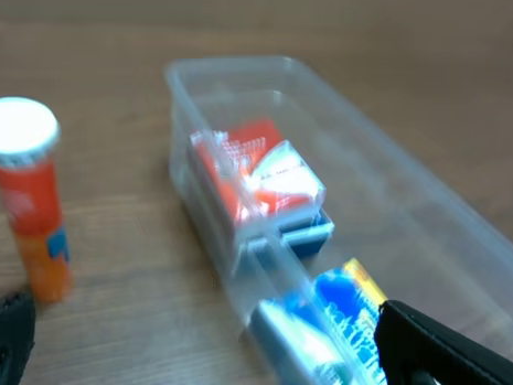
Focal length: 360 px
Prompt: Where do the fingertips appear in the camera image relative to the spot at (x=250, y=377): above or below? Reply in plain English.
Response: The fingertips appear above the spot at (x=250, y=377) in the camera image.

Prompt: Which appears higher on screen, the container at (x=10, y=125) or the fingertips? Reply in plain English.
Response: The container at (x=10, y=125) is higher in the camera image.

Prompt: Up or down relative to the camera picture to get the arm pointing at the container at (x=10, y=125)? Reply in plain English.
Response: Up.

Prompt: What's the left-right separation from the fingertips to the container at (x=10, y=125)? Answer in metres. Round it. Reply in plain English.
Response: Probably 0.08 m left.

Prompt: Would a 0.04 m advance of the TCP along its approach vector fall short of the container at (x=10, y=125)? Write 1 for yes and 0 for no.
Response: 1

